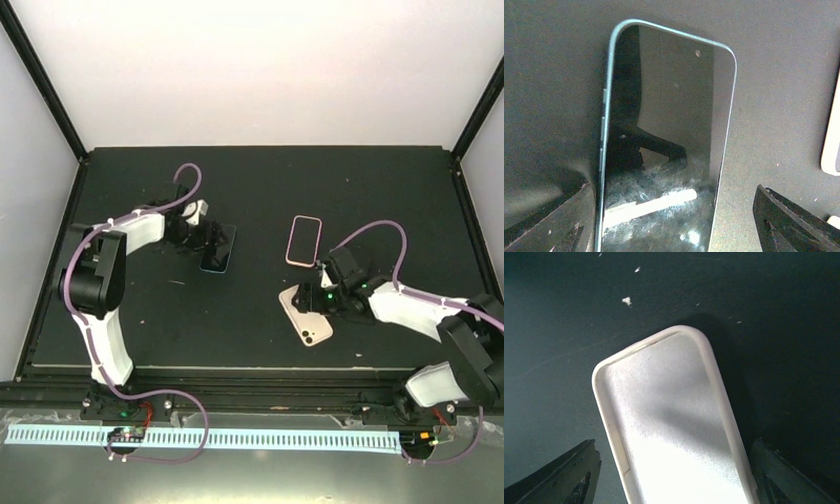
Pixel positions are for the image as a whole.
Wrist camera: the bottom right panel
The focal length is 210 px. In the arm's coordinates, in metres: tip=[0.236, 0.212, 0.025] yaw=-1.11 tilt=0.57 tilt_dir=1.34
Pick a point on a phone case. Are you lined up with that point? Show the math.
Phone case: at (672, 425)
Where the gripper would land: (688, 438)
Offset right in the image ≈ -0.011 m
Offset up in the image ≈ 0.005 m
Image right, in the arm's axes = (cos(yaw), sin(yaw)) = (cos(-1.11), sin(-1.11)) = (0.445, -0.896)
Image up, in the arm's axes = (-sin(yaw), cos(yaw)) = (0.896, 0.445)
Move = offset right × image right + offset up × image up = -0.011 × (0.445, -0.896) + 0.005 × (0.896, 0.445) = (0.000, 0.012) m
Target = tip + move = (0.236, 0.212) + (0.000, 0.012) = (0.236, 0.224) m
Length of the move = √(0.000² + 0.012²) = 0.012 m
Lined up (within 0.02 m)? 0.012 < 0.02, so yes
